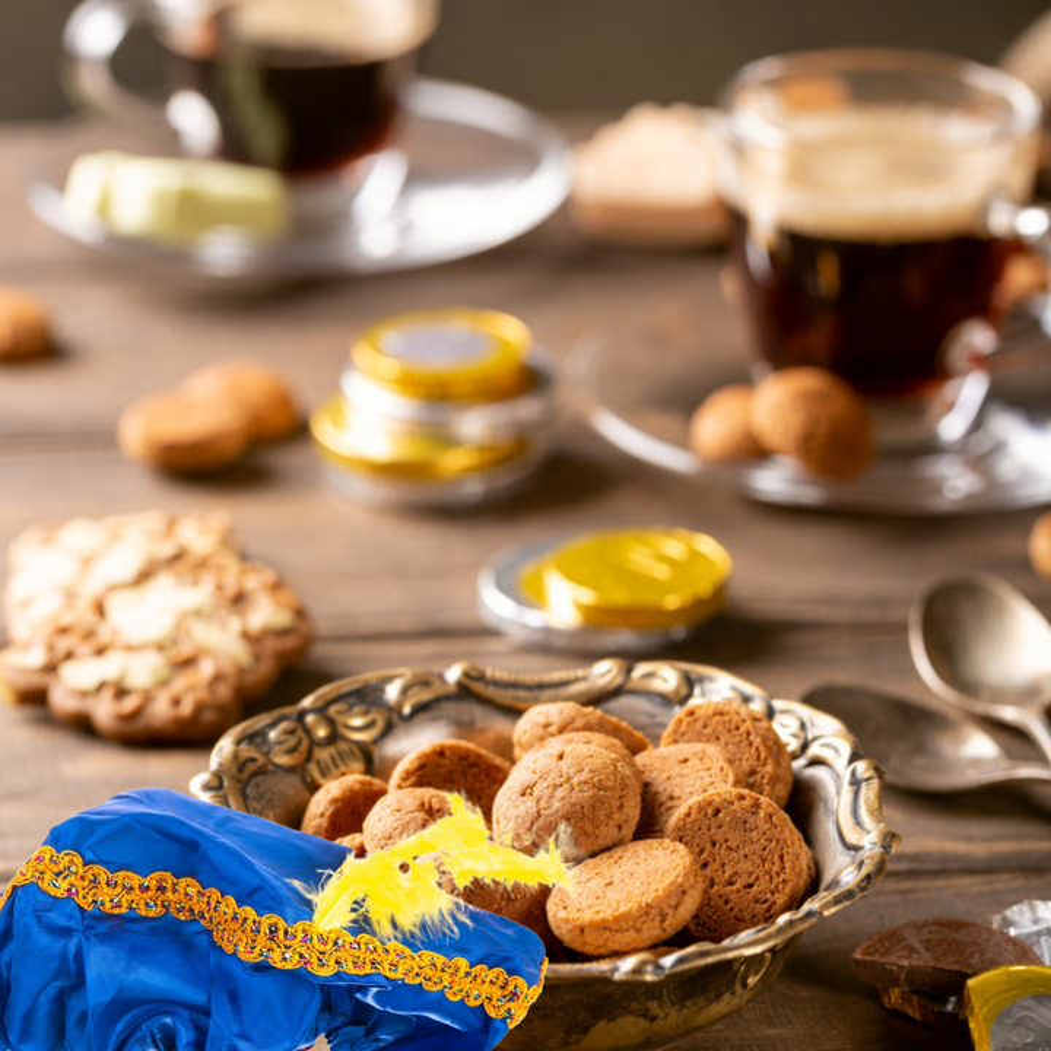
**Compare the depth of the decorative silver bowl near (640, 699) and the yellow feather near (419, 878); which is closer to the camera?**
the yellow feather

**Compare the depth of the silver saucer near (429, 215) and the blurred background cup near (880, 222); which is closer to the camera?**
the blurred background cup

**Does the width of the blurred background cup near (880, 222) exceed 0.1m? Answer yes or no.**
no

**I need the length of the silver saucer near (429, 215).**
about 13.9cm

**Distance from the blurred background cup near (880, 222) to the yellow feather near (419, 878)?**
about 20.1cm

